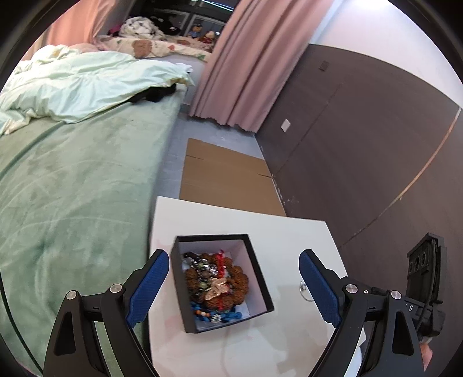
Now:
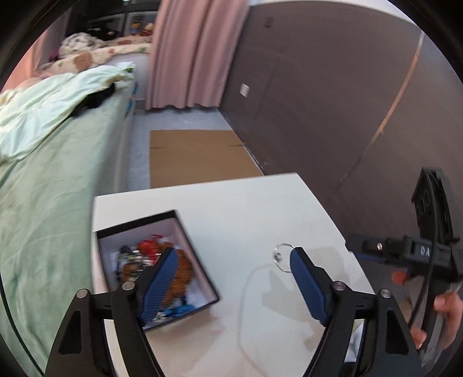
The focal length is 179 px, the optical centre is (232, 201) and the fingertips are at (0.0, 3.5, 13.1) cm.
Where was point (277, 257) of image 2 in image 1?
[302, 287]
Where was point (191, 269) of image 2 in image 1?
[247, 284]
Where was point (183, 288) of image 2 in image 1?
[242, 298]
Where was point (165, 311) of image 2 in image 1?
[222, 314]
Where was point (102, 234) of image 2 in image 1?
[182, 239]
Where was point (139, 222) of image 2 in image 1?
[215, 237]
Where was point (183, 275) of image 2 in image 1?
[242, 287]
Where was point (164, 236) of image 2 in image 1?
[224, 252]
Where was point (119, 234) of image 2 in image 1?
[195, 242]
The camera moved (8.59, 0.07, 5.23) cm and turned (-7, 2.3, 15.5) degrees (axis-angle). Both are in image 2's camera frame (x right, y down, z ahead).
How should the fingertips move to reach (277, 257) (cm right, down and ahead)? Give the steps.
Match in image 1: (302, 287)
Lens distortion: too large to triangulate
Depth by eye ≈ 26.6 cm
Right of the camera ≈ 7.0 cm
Down from the camera ≈ 8.7 cm
Offset = (right, down, depth) − fingertips = (7.0, 8.7, 26.6) − (0.0, 3.5, 13.1) = (7.0, 5.2, 13.5) cm
If I closed now, would that point be between the fingertips? no
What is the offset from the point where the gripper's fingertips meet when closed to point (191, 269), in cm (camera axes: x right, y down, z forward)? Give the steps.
Match in image 1: (247, 284)
Lens distortion: too large to triangulate
Depth by eye ≈ 19.5 cm
Right of the camera ≈ -4.8 cm
Down from the camera ≈ 7.9 cm
Offset = (right, down, depth) − fingertips = (-4.8, 7.9, 19.5) − (0.0, 3.5, 13.1) = (-4.8, 4.4, 6.4) cm
If I closed now, would that point be between the fingertips? no
